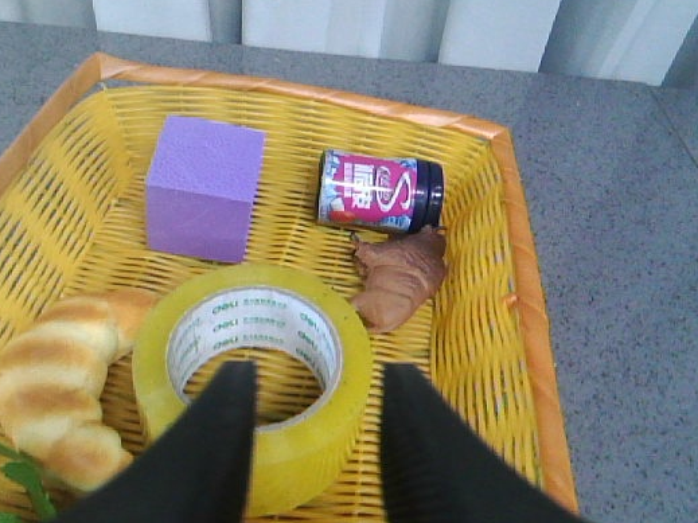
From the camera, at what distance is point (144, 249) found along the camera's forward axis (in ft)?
1.32

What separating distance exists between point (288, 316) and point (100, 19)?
0.39m

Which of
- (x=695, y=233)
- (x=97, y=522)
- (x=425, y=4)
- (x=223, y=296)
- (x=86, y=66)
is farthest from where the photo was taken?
(x=425, y=4)

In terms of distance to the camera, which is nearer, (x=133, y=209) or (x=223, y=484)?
(x=223, y=484)

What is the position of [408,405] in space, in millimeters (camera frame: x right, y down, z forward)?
(8, 20, 93)

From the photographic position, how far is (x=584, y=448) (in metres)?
0.36

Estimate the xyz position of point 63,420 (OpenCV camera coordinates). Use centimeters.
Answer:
(-12.4, 6.9, 28.5)

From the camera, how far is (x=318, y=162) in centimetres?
45.9

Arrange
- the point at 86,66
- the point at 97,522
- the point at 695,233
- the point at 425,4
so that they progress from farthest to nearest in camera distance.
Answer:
the point at 425,4
the point at 695,233
the point at 86,66
the point at 97,522

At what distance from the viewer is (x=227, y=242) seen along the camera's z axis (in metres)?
0.39

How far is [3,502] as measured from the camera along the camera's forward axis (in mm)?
287

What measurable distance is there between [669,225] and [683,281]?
5.7 cm

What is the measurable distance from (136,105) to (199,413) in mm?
384

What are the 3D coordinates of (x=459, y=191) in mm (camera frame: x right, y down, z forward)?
(75, -48, 454)

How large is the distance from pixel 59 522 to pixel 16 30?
599mm

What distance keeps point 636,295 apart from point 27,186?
380 mm

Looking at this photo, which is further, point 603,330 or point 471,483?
point 603,330

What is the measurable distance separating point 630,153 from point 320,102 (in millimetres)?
276

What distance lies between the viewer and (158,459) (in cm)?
8.0

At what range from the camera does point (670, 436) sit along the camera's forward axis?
37.7 centimetres

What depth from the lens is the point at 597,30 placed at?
2.006ft

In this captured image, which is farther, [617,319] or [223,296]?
[617,319]

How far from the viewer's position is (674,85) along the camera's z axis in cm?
65.6
